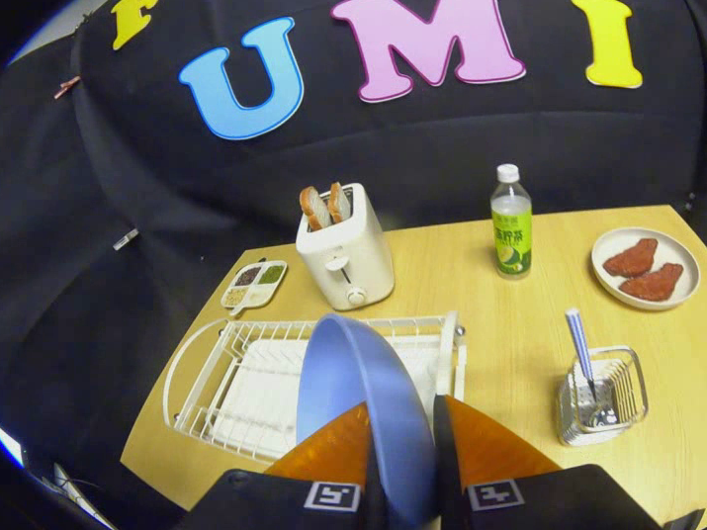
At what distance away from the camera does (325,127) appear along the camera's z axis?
66.2cm

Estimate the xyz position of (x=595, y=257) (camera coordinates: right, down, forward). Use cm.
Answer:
(39.1, -1.5, 42.2)

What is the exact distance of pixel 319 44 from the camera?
52.2cm

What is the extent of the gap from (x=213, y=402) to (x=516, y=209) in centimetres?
61.9

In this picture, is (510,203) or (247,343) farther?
(247,343)

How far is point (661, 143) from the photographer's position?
1.541ft

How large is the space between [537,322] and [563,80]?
0.577 m

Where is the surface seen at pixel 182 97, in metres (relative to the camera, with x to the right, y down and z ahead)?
(-0.473, -0.486, 0.644)

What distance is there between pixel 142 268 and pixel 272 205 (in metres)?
0.635

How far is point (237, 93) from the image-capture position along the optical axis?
0.627 metres

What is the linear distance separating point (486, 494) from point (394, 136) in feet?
2.328

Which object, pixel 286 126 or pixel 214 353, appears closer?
pixel 214 353

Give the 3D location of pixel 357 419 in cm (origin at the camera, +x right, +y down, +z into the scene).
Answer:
(-0.1, 7.0, 11.4)

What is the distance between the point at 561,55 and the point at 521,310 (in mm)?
607

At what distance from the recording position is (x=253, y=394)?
19.26 inches

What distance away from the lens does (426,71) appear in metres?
0.532

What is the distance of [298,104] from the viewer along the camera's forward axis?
632 millimetres

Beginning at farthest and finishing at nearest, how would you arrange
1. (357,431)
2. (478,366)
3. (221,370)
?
(221,370)
(478,366)
(357,431)

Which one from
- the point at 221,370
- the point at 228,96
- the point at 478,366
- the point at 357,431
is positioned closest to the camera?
the point at 357,431

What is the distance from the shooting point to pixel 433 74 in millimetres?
535

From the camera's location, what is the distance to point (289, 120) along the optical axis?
26.06 inches

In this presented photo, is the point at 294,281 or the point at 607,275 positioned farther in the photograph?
the point at 294,281

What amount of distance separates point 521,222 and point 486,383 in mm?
262
